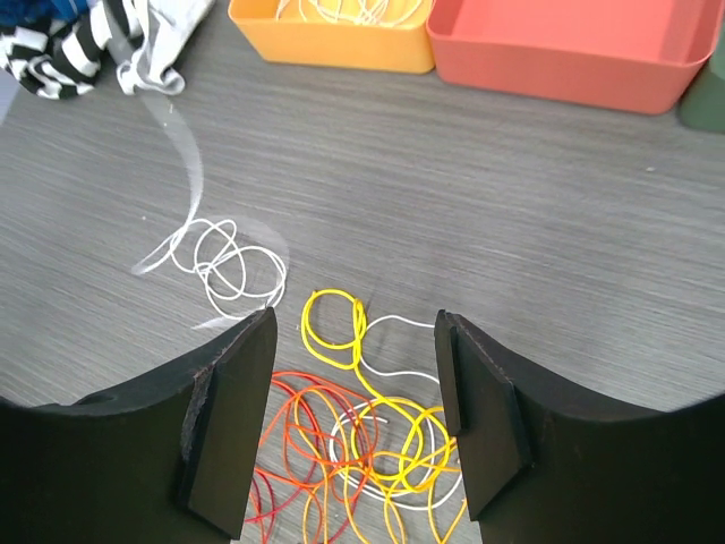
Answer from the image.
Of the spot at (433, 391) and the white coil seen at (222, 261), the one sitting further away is the white coil seen at (222, 261).
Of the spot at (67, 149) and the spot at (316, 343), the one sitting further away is the spot at (67, 149).
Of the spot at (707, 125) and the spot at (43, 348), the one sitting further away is the spot at (43, 348).
